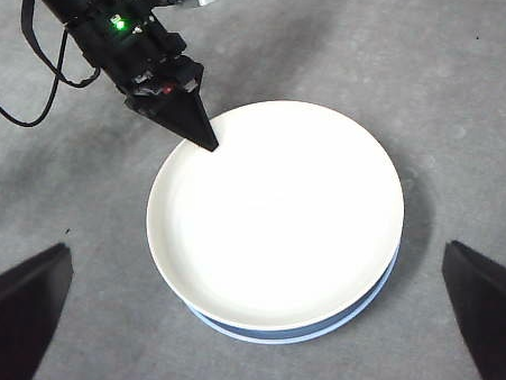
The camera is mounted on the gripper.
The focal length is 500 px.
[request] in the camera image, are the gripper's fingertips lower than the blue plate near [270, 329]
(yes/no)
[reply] No.
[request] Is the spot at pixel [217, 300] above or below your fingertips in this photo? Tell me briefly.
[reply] The spot at pixel [217, 300] appears below the fingertips in the photo.
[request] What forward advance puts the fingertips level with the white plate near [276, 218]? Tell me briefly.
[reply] 27.0 cm more.
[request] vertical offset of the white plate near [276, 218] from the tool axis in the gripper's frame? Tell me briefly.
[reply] Move 14.8 cm down.
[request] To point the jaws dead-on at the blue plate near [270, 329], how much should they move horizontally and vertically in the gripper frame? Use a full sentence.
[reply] It's 0.9 cm right and 18.5 cm down in the gripper's frame.
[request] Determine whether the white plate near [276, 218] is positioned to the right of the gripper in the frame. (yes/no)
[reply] Yes
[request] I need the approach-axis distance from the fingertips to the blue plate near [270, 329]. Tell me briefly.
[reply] The blue plate near [270, 329] is 18.1 cm ahead.
